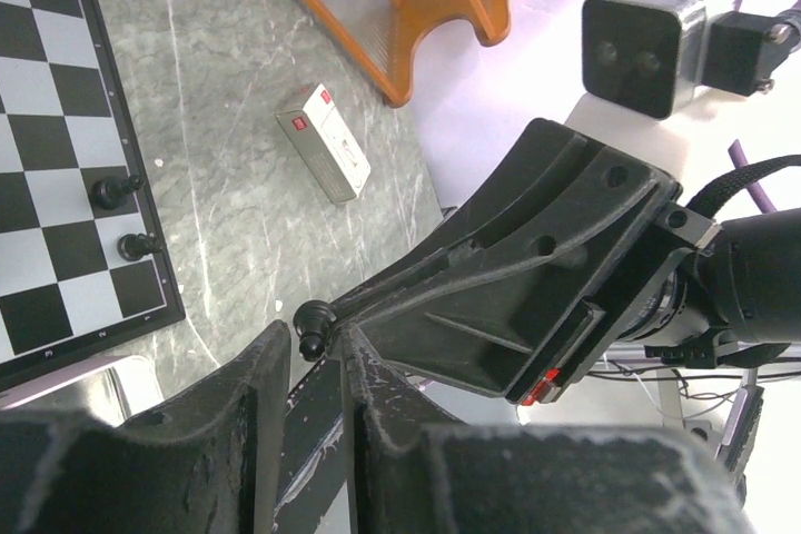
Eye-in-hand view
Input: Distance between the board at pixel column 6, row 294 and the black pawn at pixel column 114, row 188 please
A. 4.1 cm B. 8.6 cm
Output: B.
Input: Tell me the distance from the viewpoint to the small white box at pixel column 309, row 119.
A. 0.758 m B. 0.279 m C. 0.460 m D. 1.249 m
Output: C.
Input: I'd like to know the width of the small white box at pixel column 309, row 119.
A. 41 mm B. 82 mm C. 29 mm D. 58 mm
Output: D.
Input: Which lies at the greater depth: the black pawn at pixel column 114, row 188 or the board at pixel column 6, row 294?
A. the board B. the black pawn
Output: B.
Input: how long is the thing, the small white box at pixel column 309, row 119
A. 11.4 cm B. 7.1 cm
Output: A.
